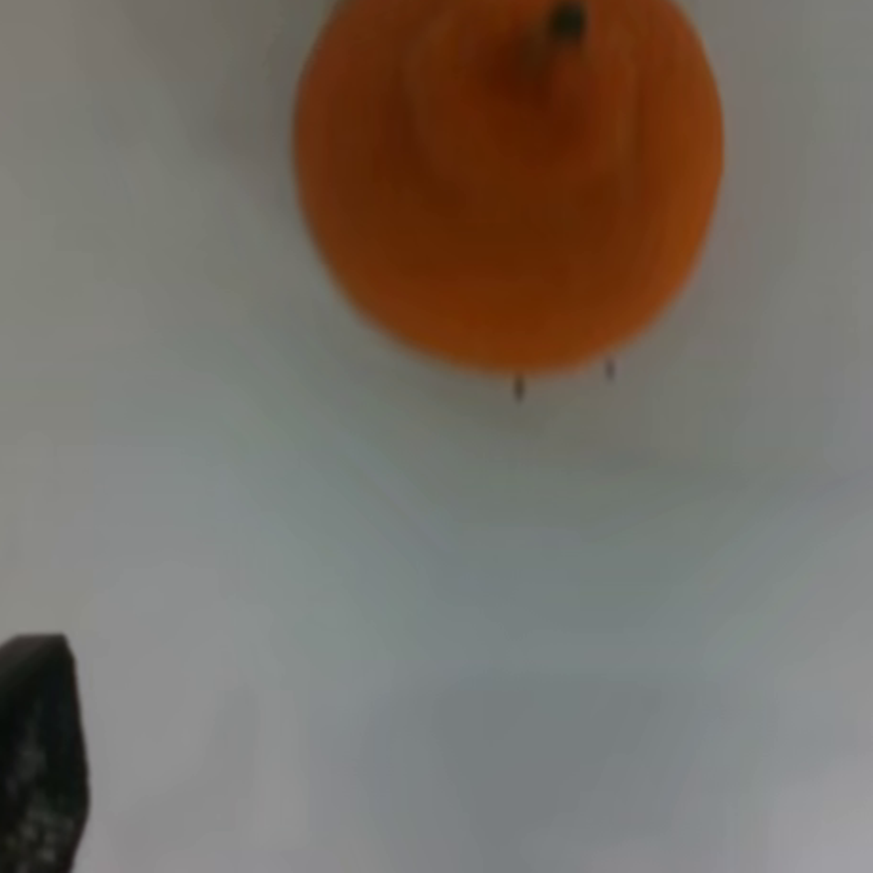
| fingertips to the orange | 5.5 inches. |
